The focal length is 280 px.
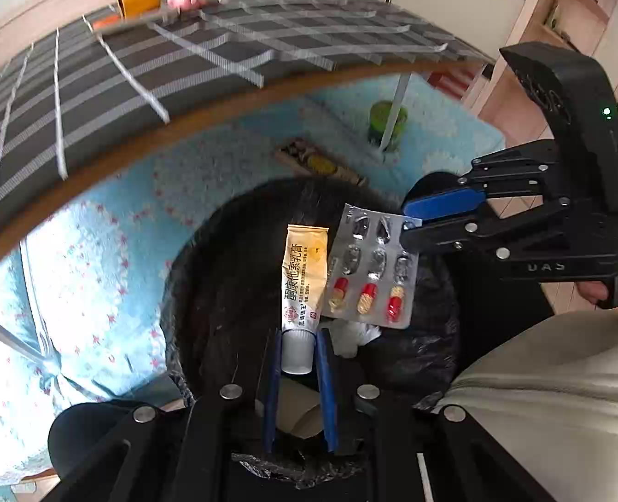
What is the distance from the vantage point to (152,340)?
294 mm

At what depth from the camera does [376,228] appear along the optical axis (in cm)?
18.6

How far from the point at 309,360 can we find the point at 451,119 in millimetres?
810

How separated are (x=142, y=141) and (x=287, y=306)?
98 mm

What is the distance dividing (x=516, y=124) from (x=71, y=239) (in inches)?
87.00

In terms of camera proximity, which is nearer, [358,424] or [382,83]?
[358,424]

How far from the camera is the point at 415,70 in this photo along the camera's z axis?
0.185 meters

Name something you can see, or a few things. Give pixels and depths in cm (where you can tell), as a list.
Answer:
- black checked cover (59,82)
- yellow ointment tube (303,275): 14.2 cm
- green cup (382,117): 46.4 cm
- blister pack (370,270): 16.5 cm
- black-lined trash bin (216,275): 21.1 cm

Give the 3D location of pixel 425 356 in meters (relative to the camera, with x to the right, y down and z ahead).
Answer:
(0.106, 0.093, 0.227)

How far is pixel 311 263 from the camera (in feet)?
0.482

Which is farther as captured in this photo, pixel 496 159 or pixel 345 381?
pixel 496 159

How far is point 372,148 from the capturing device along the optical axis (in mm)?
524

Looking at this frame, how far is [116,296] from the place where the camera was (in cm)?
30.2

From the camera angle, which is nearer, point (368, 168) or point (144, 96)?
point (144, 96)

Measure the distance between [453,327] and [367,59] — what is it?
8.59 inches

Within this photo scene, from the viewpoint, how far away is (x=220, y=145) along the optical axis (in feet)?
1.430

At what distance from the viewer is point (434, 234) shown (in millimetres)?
152

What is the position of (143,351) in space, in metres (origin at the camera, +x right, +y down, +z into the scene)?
(-0.202, 0.121, 0.287)
